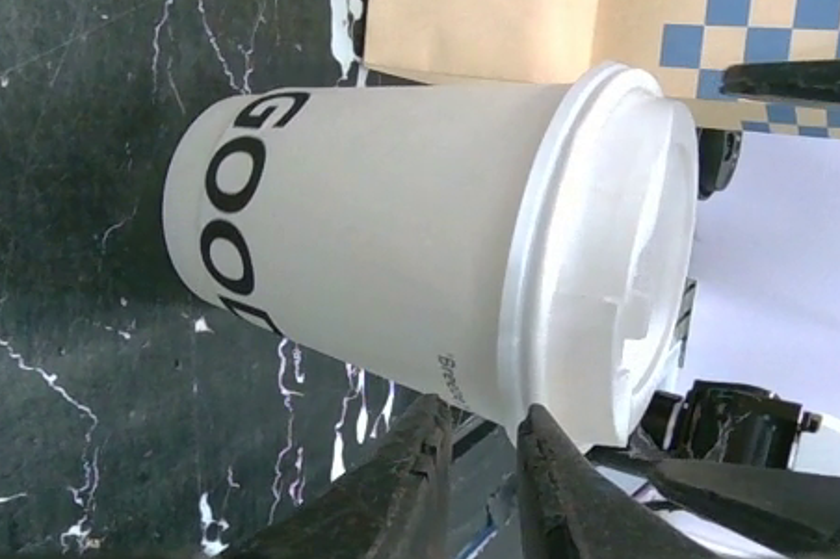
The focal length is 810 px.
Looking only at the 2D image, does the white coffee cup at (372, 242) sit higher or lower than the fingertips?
higher

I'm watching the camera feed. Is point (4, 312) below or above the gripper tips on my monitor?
above

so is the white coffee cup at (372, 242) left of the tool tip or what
yes

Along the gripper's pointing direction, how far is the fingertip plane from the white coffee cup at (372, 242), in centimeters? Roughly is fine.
about 3 cm

